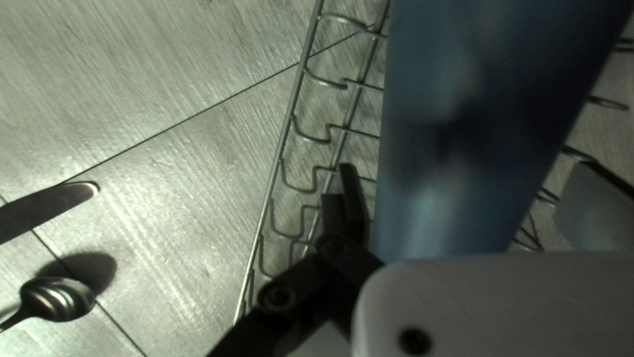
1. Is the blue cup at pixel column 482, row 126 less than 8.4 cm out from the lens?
No.
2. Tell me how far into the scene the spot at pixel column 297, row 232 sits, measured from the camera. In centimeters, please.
It's 24 cm away.
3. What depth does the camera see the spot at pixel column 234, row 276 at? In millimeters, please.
That's 256 mm.
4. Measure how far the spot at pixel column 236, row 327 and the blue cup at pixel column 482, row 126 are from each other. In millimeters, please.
roughly 110 mm
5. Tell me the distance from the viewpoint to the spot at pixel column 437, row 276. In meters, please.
0.08 m or so.
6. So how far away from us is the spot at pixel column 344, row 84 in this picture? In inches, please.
About 8 in.
